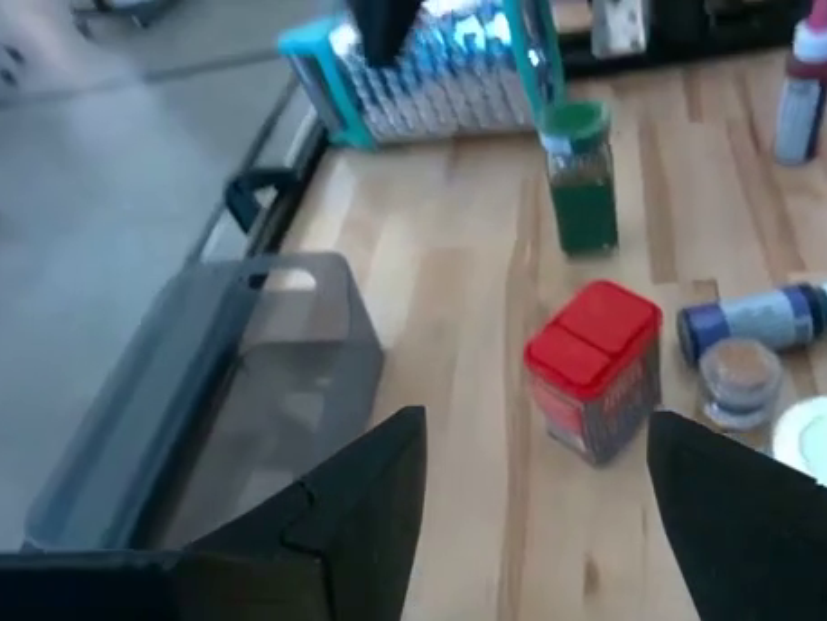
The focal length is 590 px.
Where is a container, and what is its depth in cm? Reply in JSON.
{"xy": [594, 351], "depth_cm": 28.4}
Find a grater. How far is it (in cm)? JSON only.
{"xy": [473, 78], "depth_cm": 48.8}
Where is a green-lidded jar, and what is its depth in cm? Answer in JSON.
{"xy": [575, 120], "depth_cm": 36.3}
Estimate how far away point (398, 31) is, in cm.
23.8
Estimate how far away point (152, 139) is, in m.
2.55
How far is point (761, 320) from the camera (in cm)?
33.2
